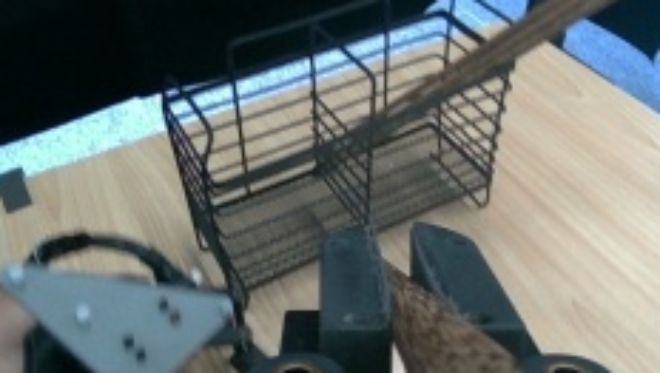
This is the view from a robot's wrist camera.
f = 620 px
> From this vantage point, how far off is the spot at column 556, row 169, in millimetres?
503 mm.
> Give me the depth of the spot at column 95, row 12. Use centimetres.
123.0 cm.
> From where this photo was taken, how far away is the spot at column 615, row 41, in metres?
1.906 m.
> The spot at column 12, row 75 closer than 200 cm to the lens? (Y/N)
Y.
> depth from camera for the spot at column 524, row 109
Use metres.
0.564 m.
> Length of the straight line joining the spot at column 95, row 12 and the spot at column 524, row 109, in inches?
37.5 in.
